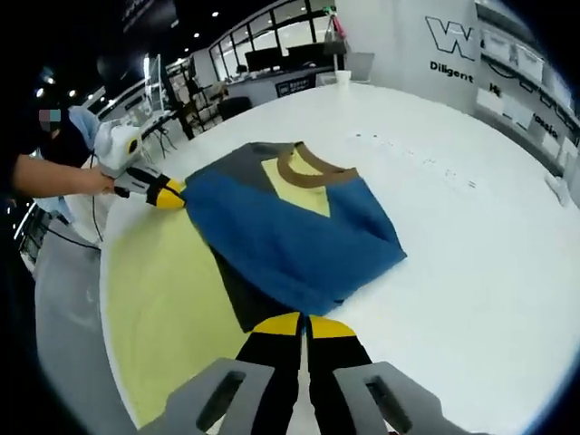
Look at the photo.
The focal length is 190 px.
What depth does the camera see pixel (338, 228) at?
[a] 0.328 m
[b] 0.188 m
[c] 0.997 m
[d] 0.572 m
[b] 0.188 m
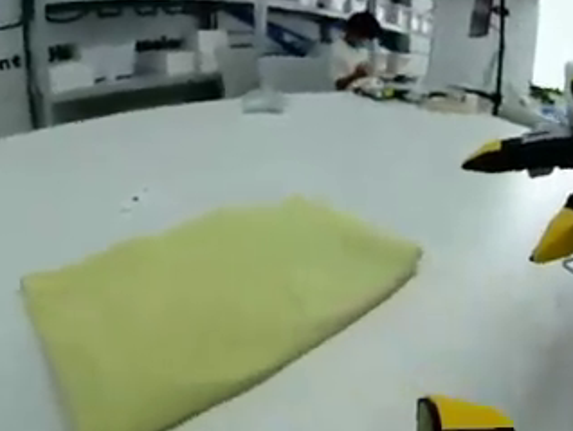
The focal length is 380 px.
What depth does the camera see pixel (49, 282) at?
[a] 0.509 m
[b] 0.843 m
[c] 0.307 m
[c] 0.307 m
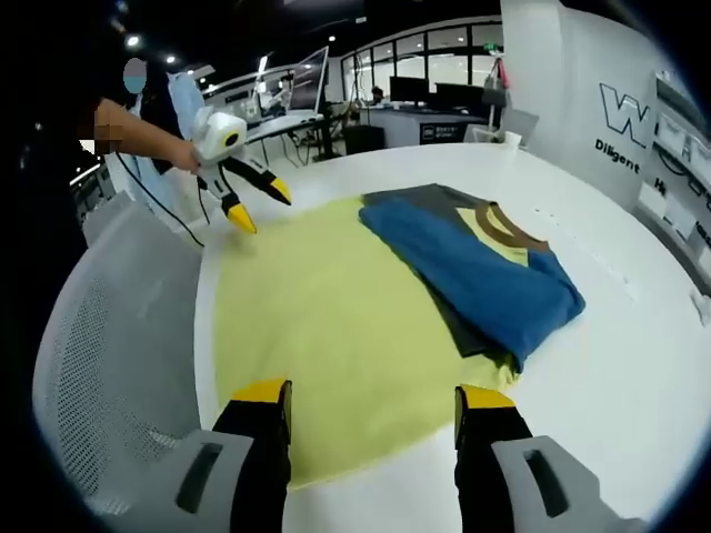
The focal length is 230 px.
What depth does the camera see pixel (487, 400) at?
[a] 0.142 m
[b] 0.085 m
[b] 0.085 m
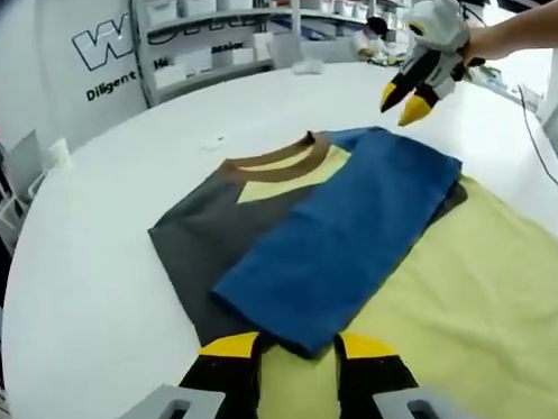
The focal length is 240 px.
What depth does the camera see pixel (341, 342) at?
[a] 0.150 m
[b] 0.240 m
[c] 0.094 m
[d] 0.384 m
[c] 0.094 m
